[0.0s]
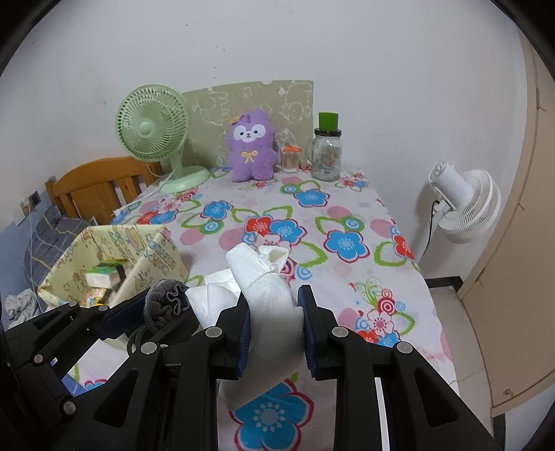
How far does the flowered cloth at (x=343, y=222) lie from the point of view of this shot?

about 414 mm

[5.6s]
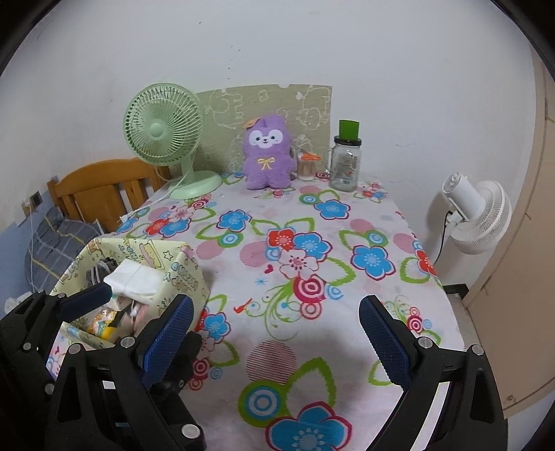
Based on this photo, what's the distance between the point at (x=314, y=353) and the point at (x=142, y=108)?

about 586 mm

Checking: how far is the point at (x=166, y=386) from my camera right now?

about 73 mm

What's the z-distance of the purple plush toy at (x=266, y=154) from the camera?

about 533 mm

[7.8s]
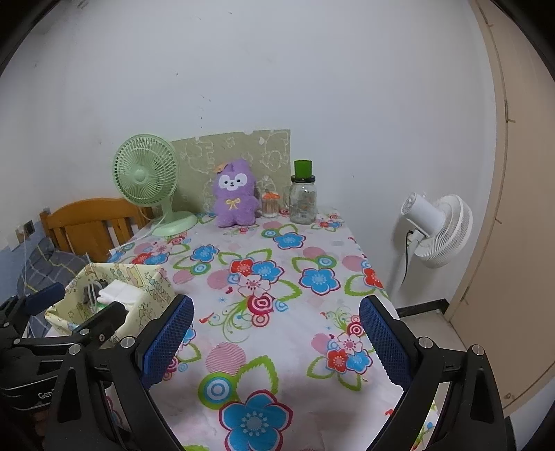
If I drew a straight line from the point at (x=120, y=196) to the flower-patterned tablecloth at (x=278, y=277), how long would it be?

about 780 mm

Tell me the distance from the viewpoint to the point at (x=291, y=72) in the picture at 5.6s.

about 483 mm

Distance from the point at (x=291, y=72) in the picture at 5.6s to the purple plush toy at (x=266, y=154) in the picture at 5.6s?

about 278 mm

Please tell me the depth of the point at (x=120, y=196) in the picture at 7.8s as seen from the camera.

about 725 mm

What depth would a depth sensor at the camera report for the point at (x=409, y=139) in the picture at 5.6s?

about 557 mm

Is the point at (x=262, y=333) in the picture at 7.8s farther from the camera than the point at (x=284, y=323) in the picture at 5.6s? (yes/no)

yes

